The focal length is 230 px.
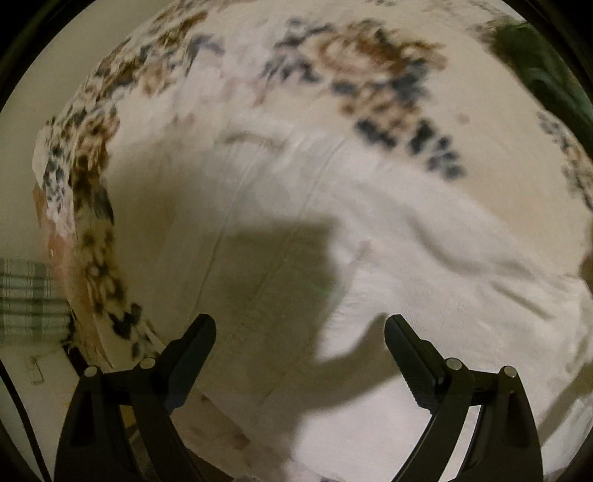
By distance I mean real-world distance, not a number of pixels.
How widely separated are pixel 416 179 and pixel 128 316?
10.60 inches

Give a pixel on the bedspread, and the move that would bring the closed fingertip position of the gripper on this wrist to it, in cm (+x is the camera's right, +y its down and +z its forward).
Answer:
(334, 208), offset (2.2, -6.0, -0.1)

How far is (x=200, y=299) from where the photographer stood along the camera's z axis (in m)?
0.145

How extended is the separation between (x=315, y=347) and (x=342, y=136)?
133mm

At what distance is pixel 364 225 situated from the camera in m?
0.126

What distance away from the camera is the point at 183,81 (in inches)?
6.94

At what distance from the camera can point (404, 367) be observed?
0.279 ft

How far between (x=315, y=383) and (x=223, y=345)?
6.5cm

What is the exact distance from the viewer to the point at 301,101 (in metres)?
0.144

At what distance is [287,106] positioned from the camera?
5.72 inches

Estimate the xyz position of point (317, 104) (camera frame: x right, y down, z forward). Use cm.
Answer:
(1.5, -10.8, 14.1)

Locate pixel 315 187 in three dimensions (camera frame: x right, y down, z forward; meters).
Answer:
(0.011, -0.038, 0.133)

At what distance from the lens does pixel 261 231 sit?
0.138m

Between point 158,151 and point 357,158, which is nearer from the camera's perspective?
point 357,158

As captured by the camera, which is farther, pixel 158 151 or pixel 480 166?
pixel 158 151

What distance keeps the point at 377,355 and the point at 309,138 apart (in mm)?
143

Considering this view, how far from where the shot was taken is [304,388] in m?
0.124
